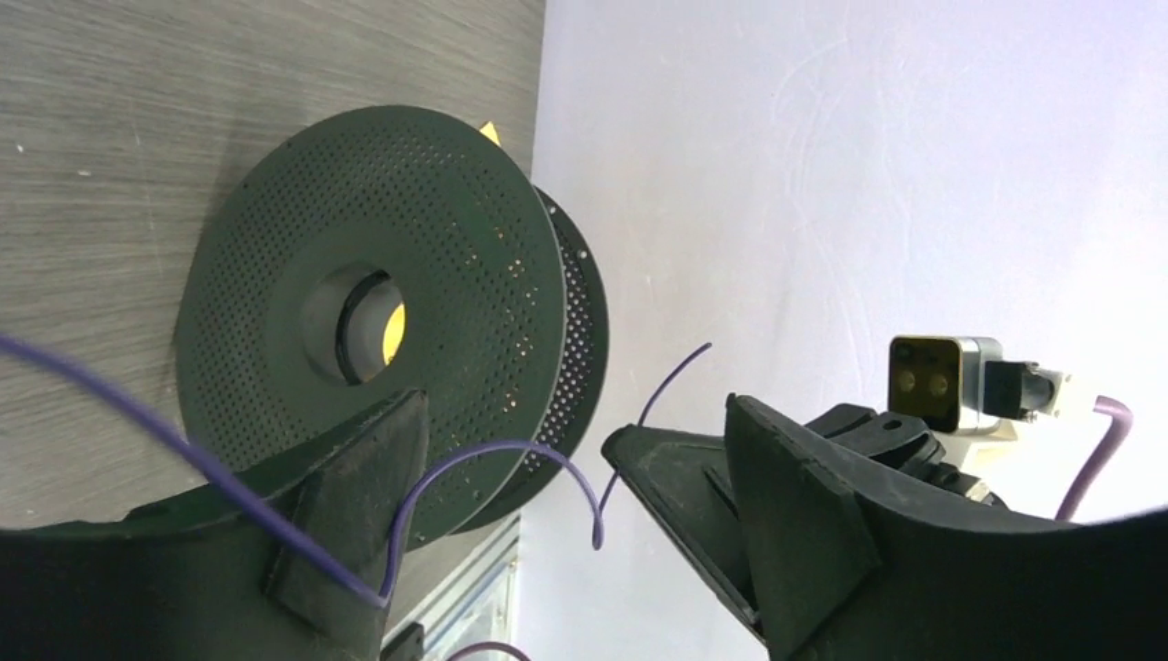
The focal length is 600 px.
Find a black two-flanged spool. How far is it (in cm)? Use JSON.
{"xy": [387, 216], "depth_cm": 25.8}
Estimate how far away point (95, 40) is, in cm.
23.5
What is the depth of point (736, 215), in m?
0.59
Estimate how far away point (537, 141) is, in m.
0.63
